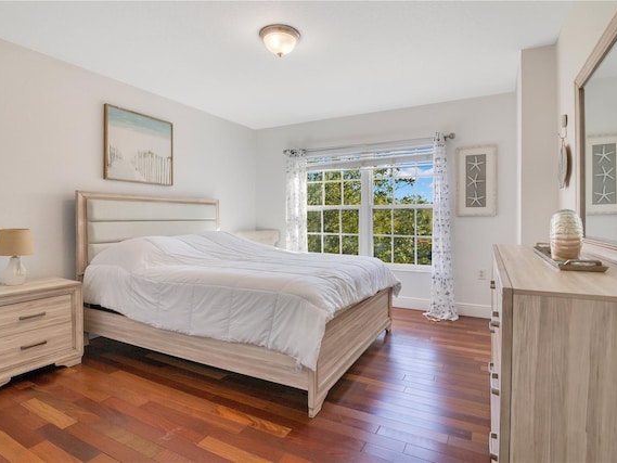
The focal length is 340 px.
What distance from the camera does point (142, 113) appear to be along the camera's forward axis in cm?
353

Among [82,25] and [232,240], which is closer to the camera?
[82,25]

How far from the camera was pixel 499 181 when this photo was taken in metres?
3.72

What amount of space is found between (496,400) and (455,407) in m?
0.89

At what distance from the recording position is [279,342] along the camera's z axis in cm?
197

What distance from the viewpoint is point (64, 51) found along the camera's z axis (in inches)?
107

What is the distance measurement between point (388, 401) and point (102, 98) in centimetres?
352

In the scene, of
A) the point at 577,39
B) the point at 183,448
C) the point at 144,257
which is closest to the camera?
the point at 183,448

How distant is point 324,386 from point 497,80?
3.26 meters

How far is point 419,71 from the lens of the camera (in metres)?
3.09

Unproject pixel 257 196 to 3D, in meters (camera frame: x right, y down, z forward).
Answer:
(-0.78, -0.53, 5.20)

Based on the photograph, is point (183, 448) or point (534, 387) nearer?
point (534, 387)

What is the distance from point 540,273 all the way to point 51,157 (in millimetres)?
3466

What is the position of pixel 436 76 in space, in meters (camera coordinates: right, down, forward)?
(1.22, -1.48, 3.22)

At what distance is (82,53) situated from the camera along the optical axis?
8.99ft

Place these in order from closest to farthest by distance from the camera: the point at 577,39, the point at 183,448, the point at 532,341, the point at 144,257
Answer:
the point at 532,341, the point at 183,448, the point at 577,39, the point at 144,257

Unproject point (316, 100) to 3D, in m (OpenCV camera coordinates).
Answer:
(0.09, -1.50, 3.87)

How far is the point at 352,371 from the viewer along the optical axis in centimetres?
253

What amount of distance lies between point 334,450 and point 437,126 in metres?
3.57

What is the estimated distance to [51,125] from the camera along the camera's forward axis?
111 inches

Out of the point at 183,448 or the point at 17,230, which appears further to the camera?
the point at 17,230

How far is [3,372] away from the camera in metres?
2.21

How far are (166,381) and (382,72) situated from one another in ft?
10.2
